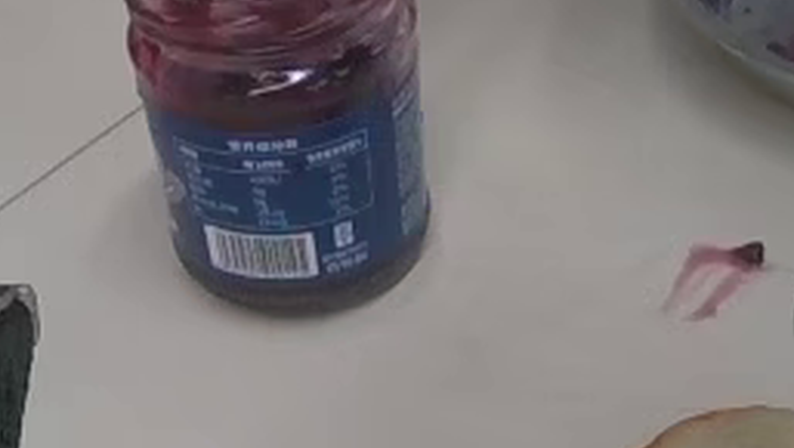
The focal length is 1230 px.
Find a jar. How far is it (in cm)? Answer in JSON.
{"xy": [270, 47], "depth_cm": 22.3}
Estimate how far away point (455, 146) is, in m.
0.303
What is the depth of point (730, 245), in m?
0.266
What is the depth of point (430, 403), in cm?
24.3
